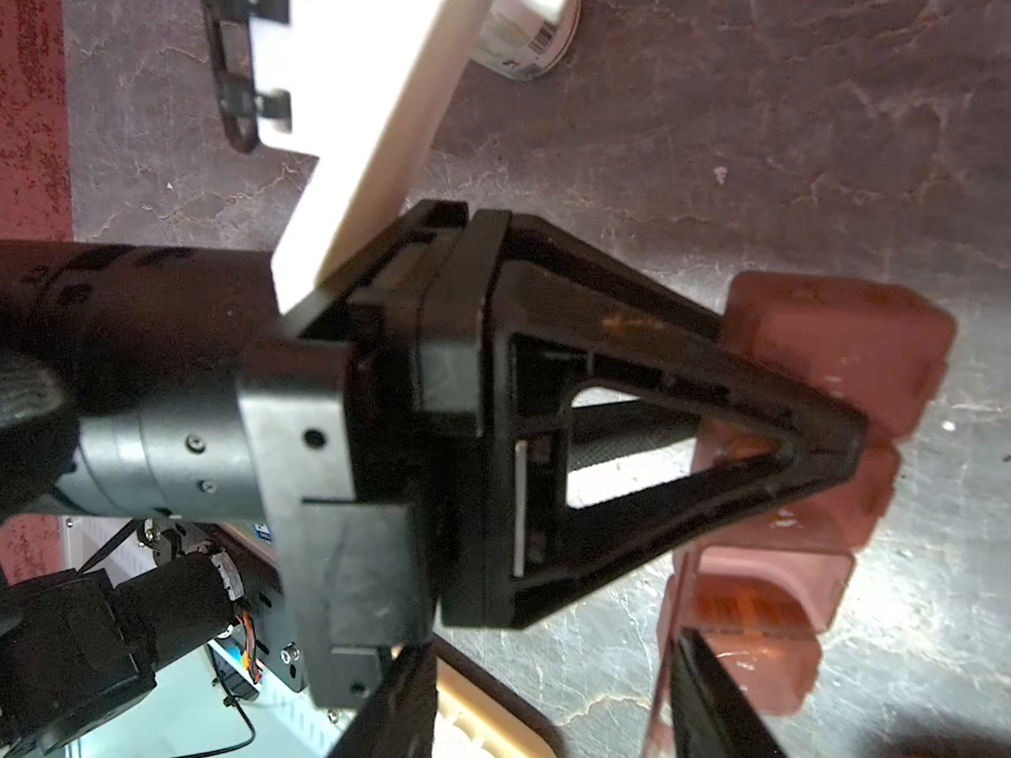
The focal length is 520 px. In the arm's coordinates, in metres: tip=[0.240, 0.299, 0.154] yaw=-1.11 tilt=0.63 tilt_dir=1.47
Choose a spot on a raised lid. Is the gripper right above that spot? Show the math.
Raised lid: at (682, 609)
Going straight down, the gripper lands at: (720, 454)
Gap right in the image: about 0.014 m (measured in the arm's xy plane; from this camera angle, the point appears left of the landing spot)
Gap up in the image: about -0.007 m
Image right, in the arm's axes = (cos(yaw), sin(yaw)) = (cos(-1.11), sin(-1.11)) = (0.445, -0.896)
Image up, in the arm's axes = (-sin(yaw), cos(yaw)) = (0.896, 0.445)
Move = gap right * image right + gap up * image up = 0.014 * (0.445, -0.896) + (-0.007) * (0.896, 0.445) = (0.000, -0.016) m
Target = tip + move = (0.240, 0.299) + (0.000, -0.016) = (0.240, 0.283) m
Length of the move = sqrt(0.000^2 + (-0.016)^2) = 0.016 m
Lined up (within 0.02 m)? 0.016 < 0.02, so yes
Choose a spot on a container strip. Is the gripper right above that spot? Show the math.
Container strip: at (841, 343)
Going straight down, the gripper lands at: (720, 454)
Gap right in the image: about 0.042 m
Gap up in the image: about 0.053 m
Image right, in the arm's axes = (cos(yaw), sin(yaw)) = (cos(-1.11), sin(-1.11)) = (0.445, -0.896)
Image up, in the arm's axes = (-sin(yaw), cos(yaw)) = (0.896, 0.445)
Move = gap right * image right + gap up * image up = 0.042 * (0.445, -0.896) + 0.053 * (0.896, 0.445) = (0.066, -0.014) m
Target = tip + move = (0.240, 0.299) + (0.066, -0.014) = (0.306, 0.285) m
Length of the move = sqrt(0.066^2 + (-0.014)^2) = 0.067 m
Lined up (within 0.02 m)? 0.067 >= 0.02, so no
